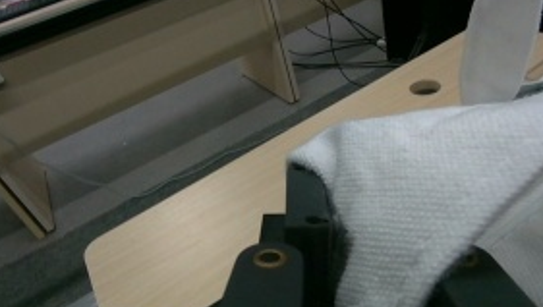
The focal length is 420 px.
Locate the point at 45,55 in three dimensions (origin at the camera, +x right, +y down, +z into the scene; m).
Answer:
(-0.718, -0.315, 1.401)

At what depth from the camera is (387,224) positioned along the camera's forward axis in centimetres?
7.8

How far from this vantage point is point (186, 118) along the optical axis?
2.110 meters

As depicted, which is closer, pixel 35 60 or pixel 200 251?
pixel 200 251

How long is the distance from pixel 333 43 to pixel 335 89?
0.414 m

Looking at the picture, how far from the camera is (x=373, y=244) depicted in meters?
0.078

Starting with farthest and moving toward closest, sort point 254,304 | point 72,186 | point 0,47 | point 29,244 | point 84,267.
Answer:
point 72,186
point 29,244
point 84,267
point 0,47
point 254,304

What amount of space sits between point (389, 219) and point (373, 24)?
2.223 metres

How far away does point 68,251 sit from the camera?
1529 millimetres

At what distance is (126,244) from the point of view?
1.771 ft

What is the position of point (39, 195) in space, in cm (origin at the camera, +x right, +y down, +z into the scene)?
(-90.9, 16.8, 172.2)

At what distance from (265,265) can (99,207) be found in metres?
1.762

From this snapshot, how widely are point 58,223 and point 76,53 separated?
2.193 ft

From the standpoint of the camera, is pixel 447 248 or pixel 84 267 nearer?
pixel 447 248

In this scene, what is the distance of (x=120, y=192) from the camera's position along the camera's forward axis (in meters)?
1.743

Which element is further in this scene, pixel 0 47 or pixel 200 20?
pixel 200 20

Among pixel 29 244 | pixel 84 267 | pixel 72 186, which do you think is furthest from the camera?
pixel 72 186

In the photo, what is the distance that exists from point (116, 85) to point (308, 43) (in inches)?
44.05

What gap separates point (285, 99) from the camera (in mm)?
2014

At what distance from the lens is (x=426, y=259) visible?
0.227ft

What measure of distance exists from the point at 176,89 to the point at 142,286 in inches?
79.89

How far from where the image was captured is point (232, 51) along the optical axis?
172.3 centimetres

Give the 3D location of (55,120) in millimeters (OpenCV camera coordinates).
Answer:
(-743, -113, 1510)
